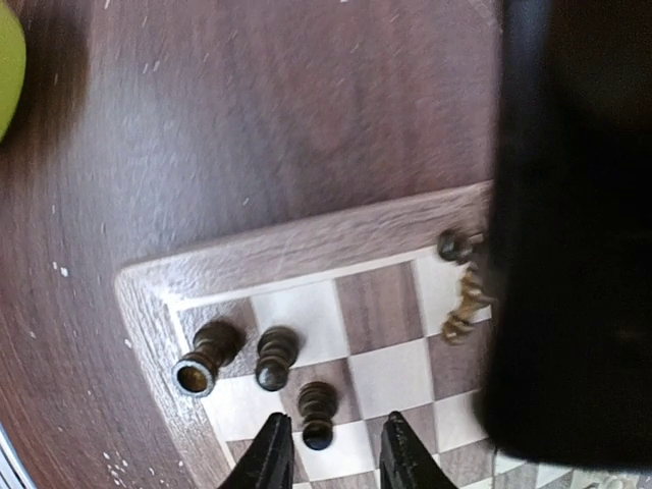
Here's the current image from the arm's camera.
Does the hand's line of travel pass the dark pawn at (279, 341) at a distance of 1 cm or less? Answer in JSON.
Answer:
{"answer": false}
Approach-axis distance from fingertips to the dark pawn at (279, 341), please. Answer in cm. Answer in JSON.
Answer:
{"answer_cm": 2.6}
